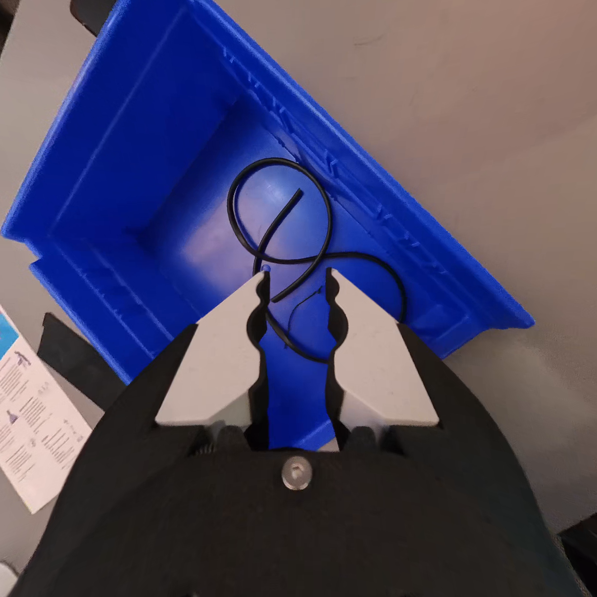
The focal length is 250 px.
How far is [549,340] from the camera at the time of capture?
20.5 cm

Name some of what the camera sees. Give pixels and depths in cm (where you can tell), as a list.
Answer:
- thin black cable (325, 206)
- printed sheet (29, 429): 39.4 cm
- blue bin (135, 181): 22.8 cm

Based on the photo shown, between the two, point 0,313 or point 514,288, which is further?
point 0,313

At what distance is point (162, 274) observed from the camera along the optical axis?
0.278 meters

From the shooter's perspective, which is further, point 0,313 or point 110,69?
point 0,313

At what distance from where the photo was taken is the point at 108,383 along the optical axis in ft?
1.117

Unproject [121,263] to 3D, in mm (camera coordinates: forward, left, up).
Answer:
(245, 173, 34)

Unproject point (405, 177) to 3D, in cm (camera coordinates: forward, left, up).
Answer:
(21.3, -9.1, 10.3)

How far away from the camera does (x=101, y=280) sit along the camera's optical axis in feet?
0.712

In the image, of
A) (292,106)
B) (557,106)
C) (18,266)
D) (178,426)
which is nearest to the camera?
(178,426)

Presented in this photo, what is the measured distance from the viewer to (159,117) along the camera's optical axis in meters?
0.200

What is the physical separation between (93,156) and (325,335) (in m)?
0.239

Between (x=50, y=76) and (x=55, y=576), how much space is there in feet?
1.466

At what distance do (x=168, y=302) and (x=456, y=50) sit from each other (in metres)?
0.326

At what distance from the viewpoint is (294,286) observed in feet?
0.780

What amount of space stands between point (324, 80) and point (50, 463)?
63.3 cm

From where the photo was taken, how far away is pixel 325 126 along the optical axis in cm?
13.0

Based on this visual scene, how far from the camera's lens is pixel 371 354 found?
0.080 meters
